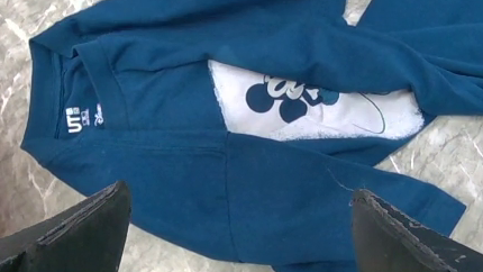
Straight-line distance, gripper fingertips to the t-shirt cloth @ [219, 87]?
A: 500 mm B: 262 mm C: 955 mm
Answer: B: 262 mm
